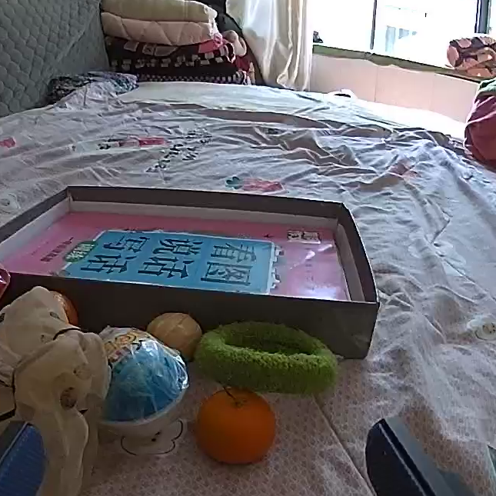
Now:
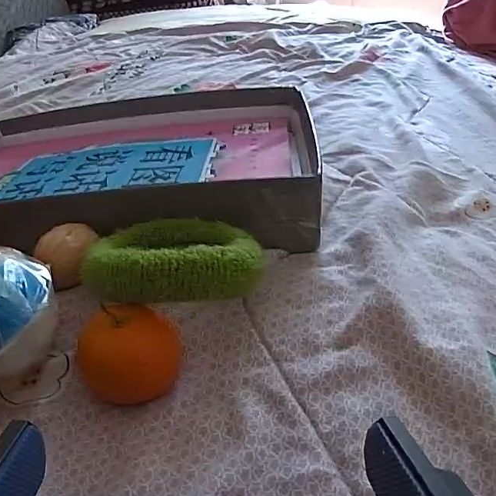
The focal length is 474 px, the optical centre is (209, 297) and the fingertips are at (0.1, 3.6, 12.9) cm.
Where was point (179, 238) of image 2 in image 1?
[268, 339]
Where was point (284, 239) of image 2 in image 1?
[341, 347]
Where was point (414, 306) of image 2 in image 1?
[439, 408]
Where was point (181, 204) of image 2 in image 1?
[264, 309]
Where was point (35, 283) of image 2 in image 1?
[178, 367]
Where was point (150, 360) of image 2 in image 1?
[257, 433]
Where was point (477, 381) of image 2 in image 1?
[480, 464]
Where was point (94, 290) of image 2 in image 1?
[209, 374]
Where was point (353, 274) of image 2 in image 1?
[394, 381]
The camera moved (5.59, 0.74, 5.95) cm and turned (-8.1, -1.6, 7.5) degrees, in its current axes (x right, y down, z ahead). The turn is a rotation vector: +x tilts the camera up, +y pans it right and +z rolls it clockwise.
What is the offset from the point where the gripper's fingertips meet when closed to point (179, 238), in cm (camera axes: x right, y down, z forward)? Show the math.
Match in image 1: (268, 339)
Lens distortion: small
Corrected for the turn = (268, 339) rotated by (8.1, 1.6, -7.5) degrees = (282, 263)
Parallax in x = 282 − 179 = 103 px
Pixels from centre = 282 − 209 = 73 px
Depth = (focal length × move right − pixels from centre × move ahead) ÷ parallax = (474 × 5.59 − 73 × 5.95) ÷ 103 = (2649.66 − 434.35) ÷ 103 = 2215.31 ÷ 103 = 21.5 cm
Right of the camera = (x − centre x) × depth ÷ focal length = (179 − 209) × 21.5 ÷ 474 = -1.4 cm
Down from the camera = (y − centre y) × depth ÷ focal length = (238 − 297) × 21.5 ÷ 474 = -2.7 cm
From the fingertips = (right, down, depth) − fingertips = (-1.4, -2.7, 21.5) − (0.1, 3.6, 12.9) = (-1.5, -6.3, 8.6) cm
Would closing now pinch that exact spot? no
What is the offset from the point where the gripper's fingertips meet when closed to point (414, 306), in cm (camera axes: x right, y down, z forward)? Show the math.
Match in image 1: (439, 408)
Lens distortion: too large to triangulate
Estimated depth ≈ 17.5 cm
Right of the camera ≈ 8.2 cm
Down from the camera ≈ 0.3 cm
From the fingertips = (right, down, depth) − fingertips = (8.2, 0.3, 17.5) − (0.1, 3.6, 12.9) = (8.1, -3.3, 4.6) cm
Would closing now pinch that exact spot? no
